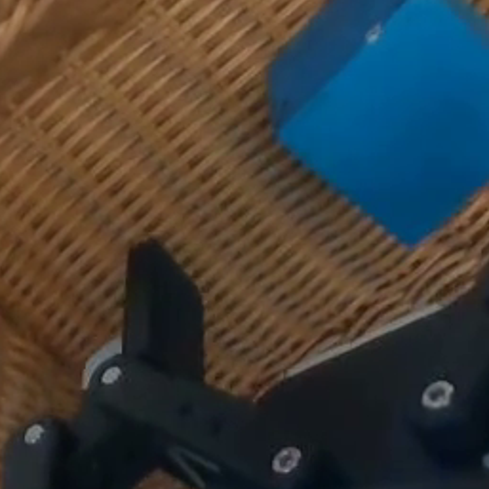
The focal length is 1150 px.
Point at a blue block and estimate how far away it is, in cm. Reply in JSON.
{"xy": [404, 97], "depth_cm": 27.9}
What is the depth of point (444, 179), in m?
0.29
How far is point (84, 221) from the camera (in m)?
0.36
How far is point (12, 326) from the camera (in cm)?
37.6
